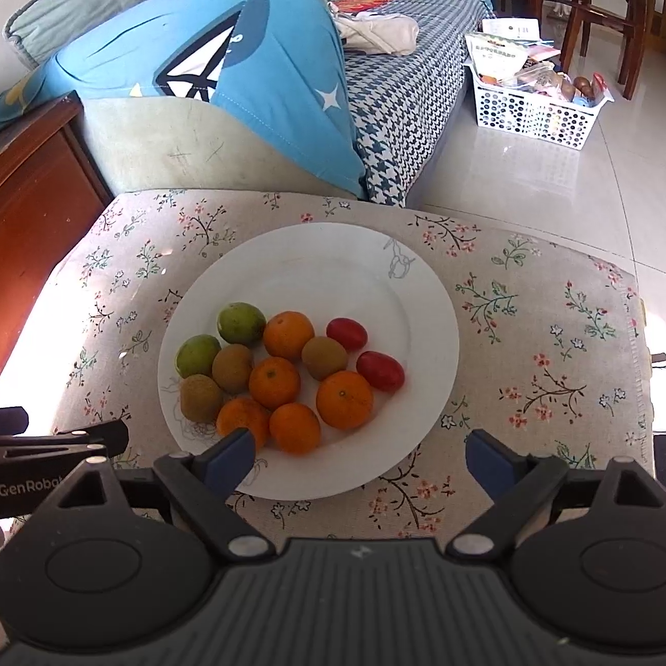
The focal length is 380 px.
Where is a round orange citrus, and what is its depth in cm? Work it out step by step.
Location: (295, 426)
Edge pixels: (283, 404), (307, 452)
Size in pixels = √((307 − 283)² + (452 − 404)²) = 54 px
Real size ≈ 2.9 cm
Distance = focal length × real size ÷ size in pixels = 380 × 2.9 ÷ 54 = 20.4 cm
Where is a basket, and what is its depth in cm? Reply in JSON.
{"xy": [540, 116], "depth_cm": 86.4}
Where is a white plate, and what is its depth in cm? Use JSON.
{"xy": [327, 271], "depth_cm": 27.8}
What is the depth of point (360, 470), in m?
0.200
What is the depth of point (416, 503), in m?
0.201
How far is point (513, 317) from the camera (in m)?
0.254
